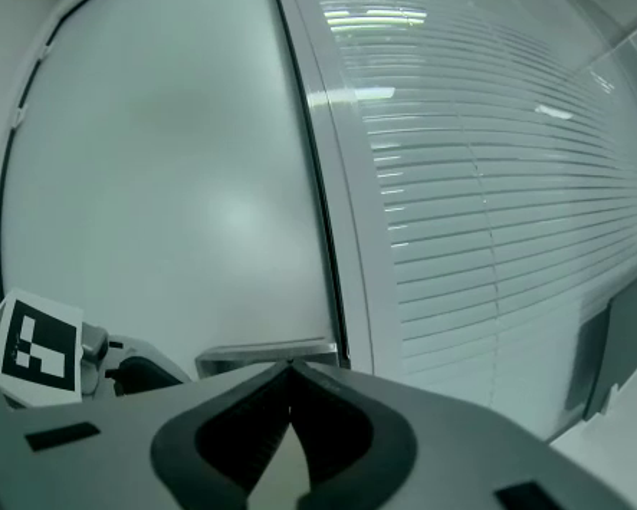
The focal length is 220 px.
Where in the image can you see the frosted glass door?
(179,170)

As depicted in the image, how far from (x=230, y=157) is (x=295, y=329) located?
229mm

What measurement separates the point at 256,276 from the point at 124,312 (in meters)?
0.221

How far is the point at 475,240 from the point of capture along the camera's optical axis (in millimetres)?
245

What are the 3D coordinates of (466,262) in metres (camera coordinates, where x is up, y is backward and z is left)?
(-0.009, -0.245, -0.182)

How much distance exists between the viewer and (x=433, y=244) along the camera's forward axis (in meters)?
0.243

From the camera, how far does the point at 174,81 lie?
9.56 inches

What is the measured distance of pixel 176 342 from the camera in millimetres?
244

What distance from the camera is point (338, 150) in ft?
0.717

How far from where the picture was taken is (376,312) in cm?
21.5

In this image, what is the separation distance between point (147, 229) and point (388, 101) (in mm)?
365

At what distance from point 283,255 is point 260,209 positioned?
0.061 meters

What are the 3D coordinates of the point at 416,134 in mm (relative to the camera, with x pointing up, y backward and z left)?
(149, -242, -124)

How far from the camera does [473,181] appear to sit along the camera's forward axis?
0.245 m

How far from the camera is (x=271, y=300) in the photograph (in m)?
0.247
